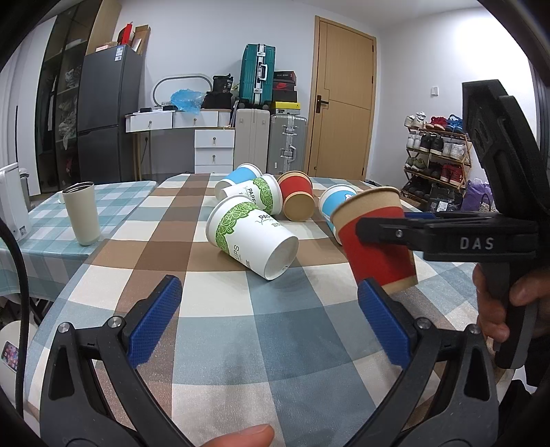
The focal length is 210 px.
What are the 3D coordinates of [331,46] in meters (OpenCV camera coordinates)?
(0.990, -2.837, 2.504)

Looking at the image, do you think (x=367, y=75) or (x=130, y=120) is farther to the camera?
(x=367, y=75)

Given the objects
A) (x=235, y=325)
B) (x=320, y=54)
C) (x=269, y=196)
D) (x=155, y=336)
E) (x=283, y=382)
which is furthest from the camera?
(x=320, y=54)

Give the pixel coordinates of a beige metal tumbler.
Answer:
[83, 213]

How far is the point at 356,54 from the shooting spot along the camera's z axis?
2614 mm

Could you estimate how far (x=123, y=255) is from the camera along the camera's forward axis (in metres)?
0.23

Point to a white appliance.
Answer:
[12,203]

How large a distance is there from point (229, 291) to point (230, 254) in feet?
0.13

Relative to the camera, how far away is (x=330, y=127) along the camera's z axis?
3.07 meters

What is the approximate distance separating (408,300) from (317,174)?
10.802 feet

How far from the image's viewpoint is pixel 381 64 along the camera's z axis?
8.969ft

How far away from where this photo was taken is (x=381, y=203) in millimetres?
144

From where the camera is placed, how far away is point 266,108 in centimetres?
201.7

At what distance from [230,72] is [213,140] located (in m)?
1.16

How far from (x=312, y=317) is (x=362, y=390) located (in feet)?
0.27

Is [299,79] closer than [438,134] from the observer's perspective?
No

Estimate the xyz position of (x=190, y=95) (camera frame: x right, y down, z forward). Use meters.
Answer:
(-0.829, -1.288, 1.811)

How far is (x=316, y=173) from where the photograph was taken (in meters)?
3.31

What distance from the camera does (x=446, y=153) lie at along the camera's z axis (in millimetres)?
1624
